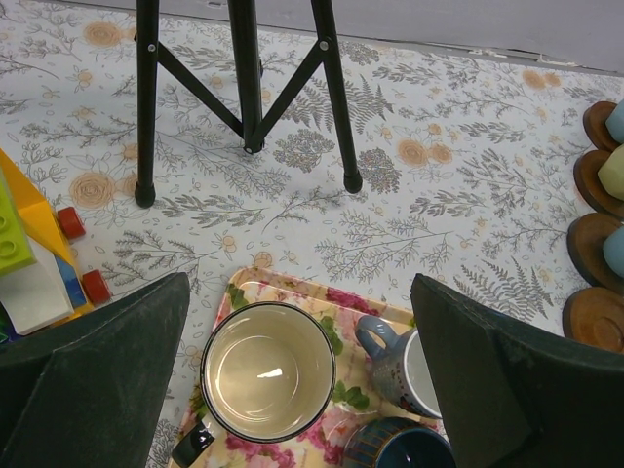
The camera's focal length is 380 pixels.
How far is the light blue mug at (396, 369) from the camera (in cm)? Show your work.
True size ≈ 6.8 cm
Endpoints: (383, 320), (408, 412)
Apparent size = √((408 - 383)² + (412 - 320)²) = 95 px
Depth = focal length × true size / apparent size = 380 × 6.8 / 95 = 27.2 cm
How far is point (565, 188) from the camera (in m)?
0.514
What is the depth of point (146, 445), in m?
0.111
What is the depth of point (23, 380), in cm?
6.3
